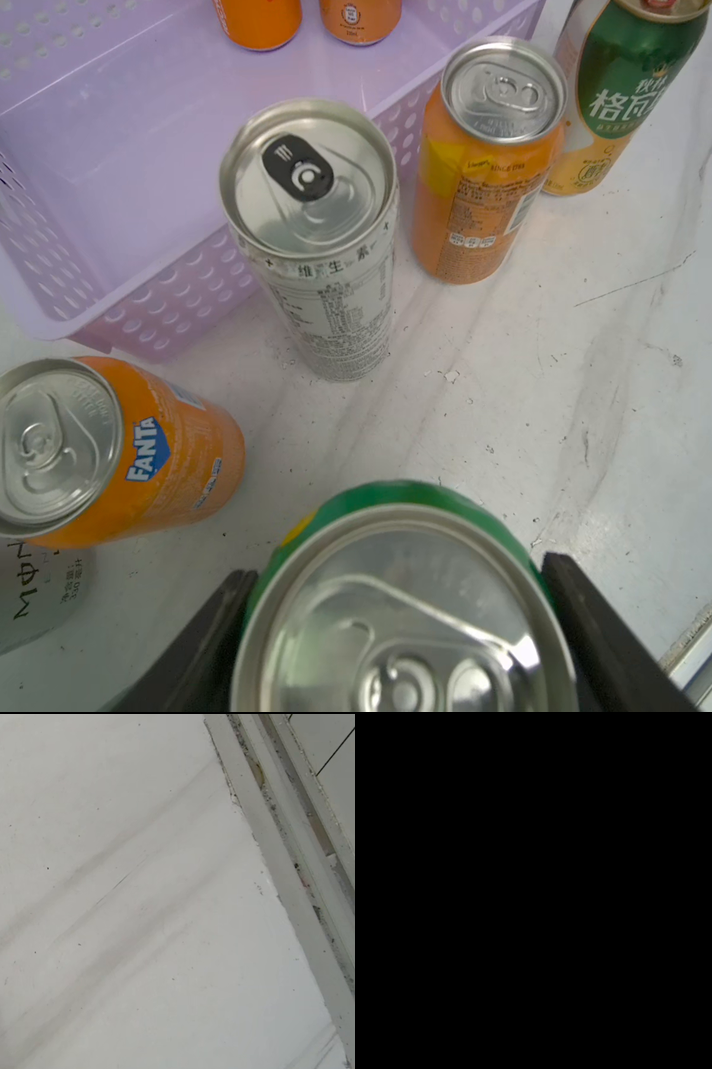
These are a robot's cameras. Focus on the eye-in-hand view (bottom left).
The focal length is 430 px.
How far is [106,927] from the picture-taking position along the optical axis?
1.007ft

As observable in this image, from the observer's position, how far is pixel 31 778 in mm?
331

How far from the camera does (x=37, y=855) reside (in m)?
0.31

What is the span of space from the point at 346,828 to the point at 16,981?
0.928 ft

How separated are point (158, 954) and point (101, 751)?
0.16 metres

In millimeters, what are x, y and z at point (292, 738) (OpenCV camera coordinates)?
(90, -122, 415)

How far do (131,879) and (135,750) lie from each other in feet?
0.33

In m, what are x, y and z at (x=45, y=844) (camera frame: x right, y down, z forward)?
(-0.101, -0.035, 0.317)

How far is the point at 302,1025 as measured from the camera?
0.31 metres

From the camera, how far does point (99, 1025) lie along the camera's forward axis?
28.9cm

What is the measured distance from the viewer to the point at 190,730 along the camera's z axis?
360 mm

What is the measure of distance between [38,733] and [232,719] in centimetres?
16.3

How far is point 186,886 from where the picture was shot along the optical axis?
324mm

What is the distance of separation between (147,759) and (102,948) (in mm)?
146

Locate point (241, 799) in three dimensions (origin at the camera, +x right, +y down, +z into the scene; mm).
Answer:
(43, -66, 361)

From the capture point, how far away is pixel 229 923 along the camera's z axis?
321mm

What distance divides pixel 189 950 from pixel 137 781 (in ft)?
0.42

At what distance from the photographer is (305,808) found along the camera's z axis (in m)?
0.40
